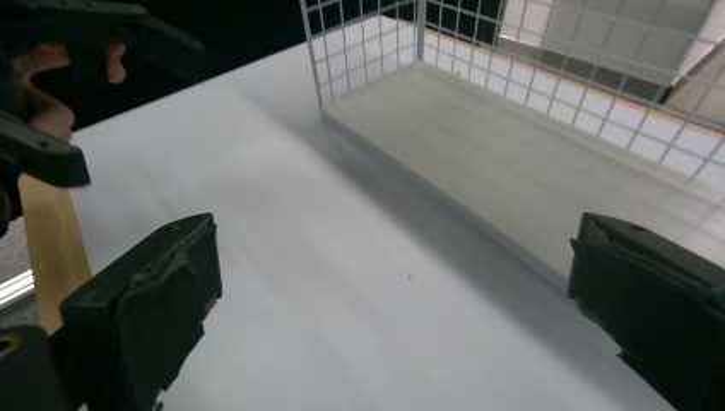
<question>From pixel column 38, row 158, how far is pixel column 211, row 165, in cm? Tell me briefly.</question>
<answer>24.7 centimeters</answer>
<question>From pixel column 667, row 100, how far is pixel column 29, row 163, in cm? Tell me briefly.</question>
<answer>184.7 centimeters</answer>
<question>From pixel column 561, row 387, how far is pixel column 438, row 216, in cm? Tell me briefly.</question>
<answer>14.4 centimeters</answer>
<question>Judge whether pixel column 423, row 113 lies more than 24 centimeters away from the camera. Yes or no?</question>
<answer>Yes.</answer>
<question>Does pixel column 561, row 387 fall at a range of less than 10 centimeters from the camera? Yes or no?</question>
<answer>No.</answer>
<question>What's the depth of pixel column 211, row 165 in this frame, in cm? Tell me briefly.</question>
<answer>Around 38.2 centimeters.</answer>
<question>Find the depth of pixel column 667, row 100. Answer in cm. Tell me briefly.</question>
<answer>140.1 centimeters.</answer>
<question>Which one is less deep in the scene, pixel column 29, row 163 or pixel column 438, row 216? Tell me briefly.</question>
<answer>Going with pixel column 29, row 163.</answer>
